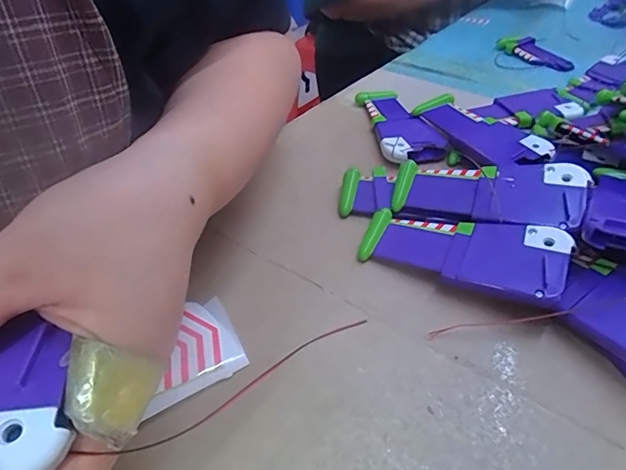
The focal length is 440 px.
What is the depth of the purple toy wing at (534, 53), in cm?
51.6
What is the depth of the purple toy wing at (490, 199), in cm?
29.6
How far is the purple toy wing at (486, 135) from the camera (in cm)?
37.0
